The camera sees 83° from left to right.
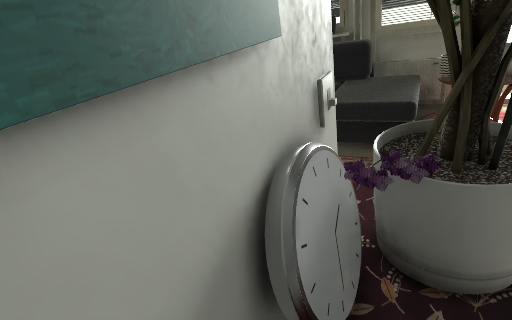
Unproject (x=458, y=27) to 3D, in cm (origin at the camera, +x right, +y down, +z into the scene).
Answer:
(208.6, -136.5, 300.7)

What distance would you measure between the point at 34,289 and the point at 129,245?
0.204 ft

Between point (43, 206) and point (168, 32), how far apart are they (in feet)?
0.451

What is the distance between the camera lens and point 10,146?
15.0cm

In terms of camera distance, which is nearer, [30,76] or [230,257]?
[30,76]

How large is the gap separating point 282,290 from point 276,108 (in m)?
0.245

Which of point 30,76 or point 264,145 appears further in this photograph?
point 264,145

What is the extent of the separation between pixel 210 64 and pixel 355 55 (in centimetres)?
324.2

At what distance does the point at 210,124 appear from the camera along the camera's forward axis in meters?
0.291

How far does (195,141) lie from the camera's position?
0.274 meters

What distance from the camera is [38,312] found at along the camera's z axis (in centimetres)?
16.7

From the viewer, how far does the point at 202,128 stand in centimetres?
28.1

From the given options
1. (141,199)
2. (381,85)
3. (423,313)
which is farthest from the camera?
(381,85)

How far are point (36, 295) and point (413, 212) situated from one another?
0.492 metres

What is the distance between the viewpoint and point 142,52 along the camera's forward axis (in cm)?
19.0

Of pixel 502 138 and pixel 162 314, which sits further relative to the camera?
pixel 502 138

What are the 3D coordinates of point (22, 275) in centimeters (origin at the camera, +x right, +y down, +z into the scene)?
(-12.7, 6.3, 15.9)

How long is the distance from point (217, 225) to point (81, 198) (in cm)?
15.5

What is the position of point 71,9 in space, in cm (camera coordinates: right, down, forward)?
(-9.5, -7.8, 15.1)

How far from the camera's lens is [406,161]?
37.0 cm

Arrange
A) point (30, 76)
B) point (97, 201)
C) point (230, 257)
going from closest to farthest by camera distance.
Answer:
point (30, 76)
point (97, 201)
point (230, 257)

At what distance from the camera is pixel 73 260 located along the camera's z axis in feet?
0.599

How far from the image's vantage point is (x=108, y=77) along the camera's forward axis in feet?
0.562
